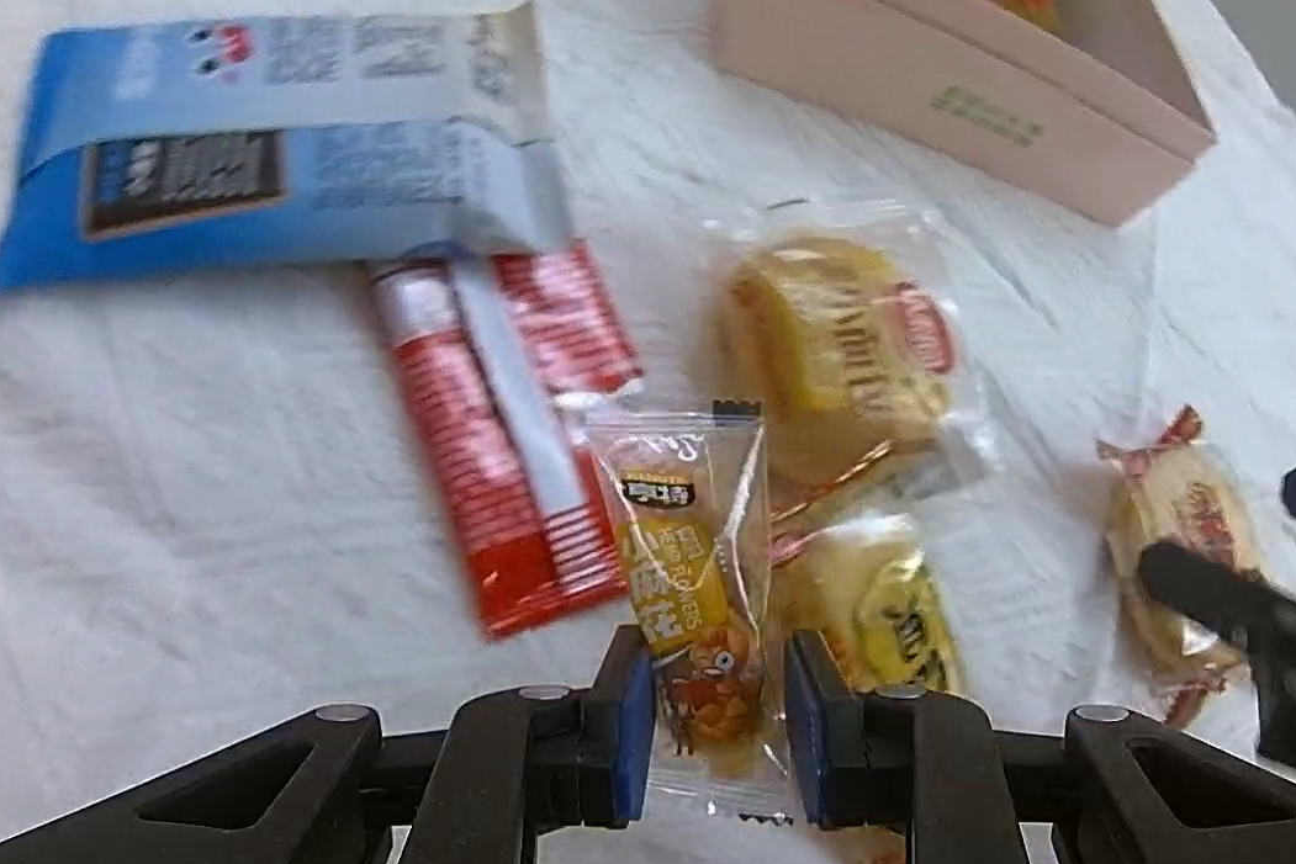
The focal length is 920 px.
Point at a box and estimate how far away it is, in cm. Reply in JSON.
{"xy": [1094, 118], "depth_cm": 31.6}
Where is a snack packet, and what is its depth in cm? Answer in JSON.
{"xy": [841, 335], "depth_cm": 23.0}
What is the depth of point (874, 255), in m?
0.243
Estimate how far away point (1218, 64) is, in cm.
54.0
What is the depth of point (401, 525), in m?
0.197
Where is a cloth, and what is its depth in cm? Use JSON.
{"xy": [46, 547], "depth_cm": 15.8}
